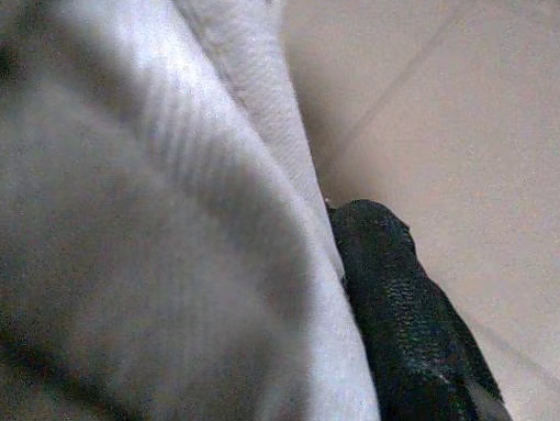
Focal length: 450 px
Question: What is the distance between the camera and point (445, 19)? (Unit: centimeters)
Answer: Its depth is about 86.5 cm.

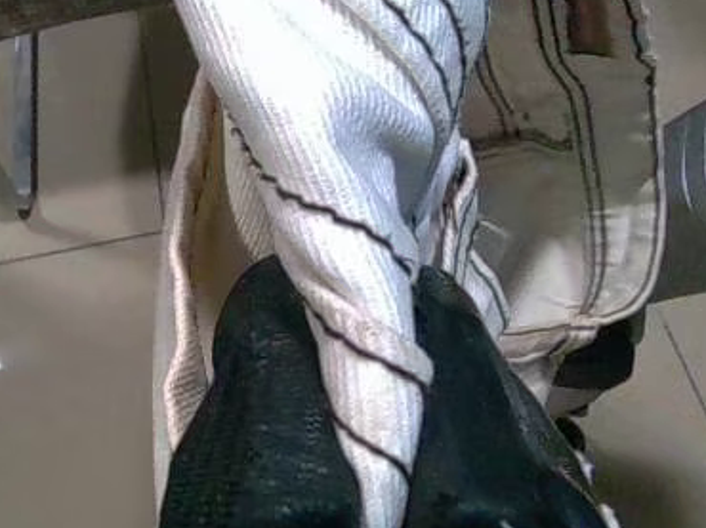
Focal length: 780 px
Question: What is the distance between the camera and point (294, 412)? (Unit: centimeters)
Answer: Its depth is about 6.2 cm.

